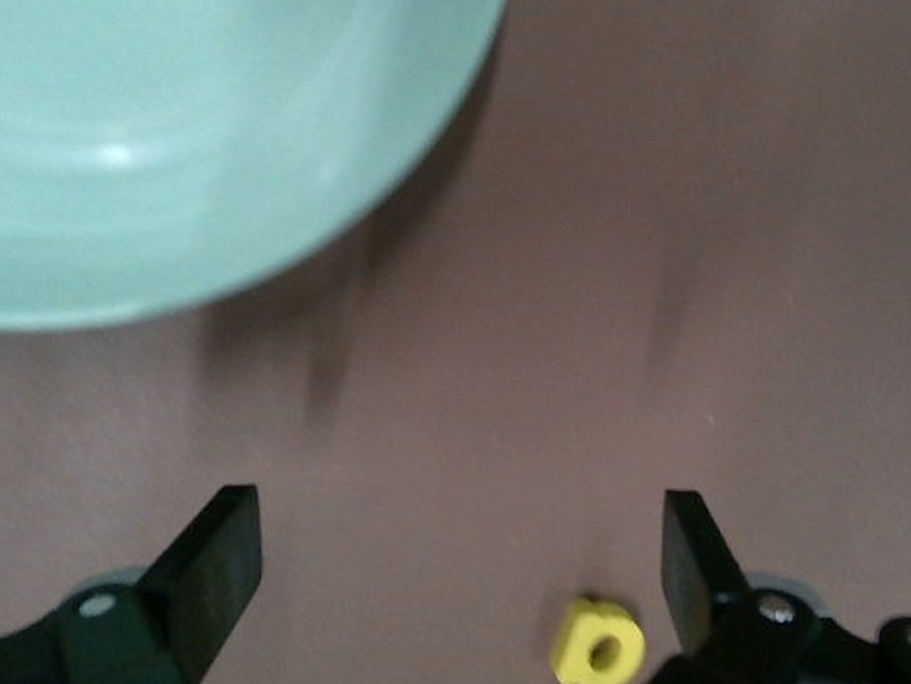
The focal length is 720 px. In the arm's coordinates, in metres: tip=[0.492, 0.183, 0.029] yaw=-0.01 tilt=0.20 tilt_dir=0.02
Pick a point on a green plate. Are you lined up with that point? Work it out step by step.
Green plate: at (197, 78)
Going straight down, the gripper lands at: (449, 448)
Gap right in the picture ≈ -0.057 m
Gap up in the picture ≈ 0.099 m
Picture right, in the arm's axes = (cos(yaw), sin(yaw)) = (cos(-0.01), sin(-0.01)) = (1.000, -0.010)
Picture up, in the arm's axes = (-sin(yaw), cos(yaw)) = (0.010, 1.000)
Move = gap right × picture right + gap up × picture up = -0.057 × (1.000, -0.010) + 0.099 × (0.010, 1.000) = (-0.056, 0.100) m
Goal = tip + move = (0.492, 0.183) + (-0.056, 0.100) = (0.436, 0.283) m
Length of the move = √((-0.056)² + 0.100²) = 0.115 m
Lined up (within 0.02 m)? 0.115 ≥ 0.02, so no
